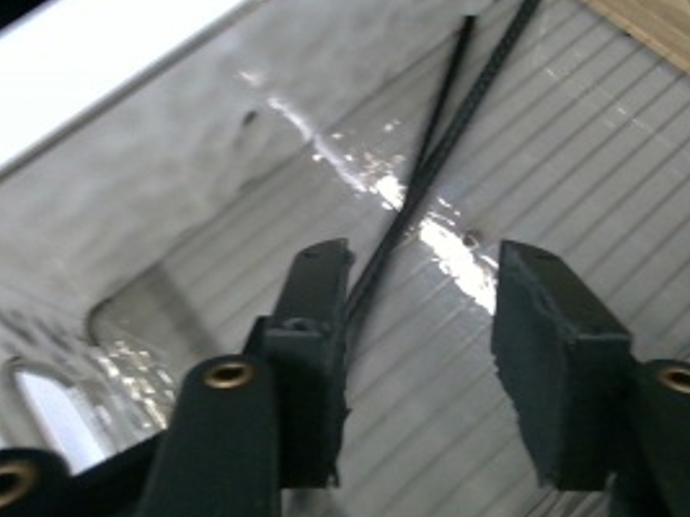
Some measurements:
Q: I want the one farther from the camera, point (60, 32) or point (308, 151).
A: Point (60, 32) is further.
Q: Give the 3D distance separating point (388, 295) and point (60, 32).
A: Roughly 20.7 cm.
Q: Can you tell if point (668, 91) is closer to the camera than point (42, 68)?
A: Yes.
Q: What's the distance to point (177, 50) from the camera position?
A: That's 15.8 cm.
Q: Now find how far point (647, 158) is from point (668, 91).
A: Somewhere around 3.2 cm.
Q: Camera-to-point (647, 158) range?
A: Somewhere near 20.4 cm.
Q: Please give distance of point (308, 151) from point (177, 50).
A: It comes to 7.6 cm.
